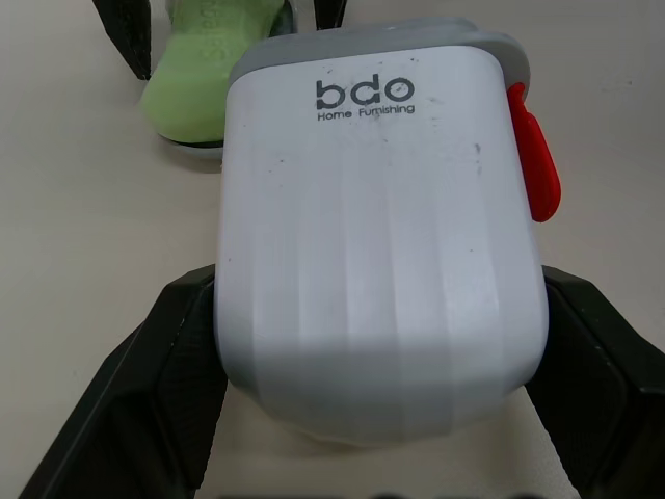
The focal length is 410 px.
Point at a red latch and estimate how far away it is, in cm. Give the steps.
Location: (536, 156)
Opposite edges: (521, 83), (549, 217)
Span in the image = sqrt((549 - 521)^2 + (217 - 83)^2) = 137 px
True span: about 3.2 cm
Depth = focal length * true span / span in the image = 410 * 3.2 / 137 = 9.6 cm
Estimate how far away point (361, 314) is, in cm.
6.6
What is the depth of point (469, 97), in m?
0.081
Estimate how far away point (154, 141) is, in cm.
15.9
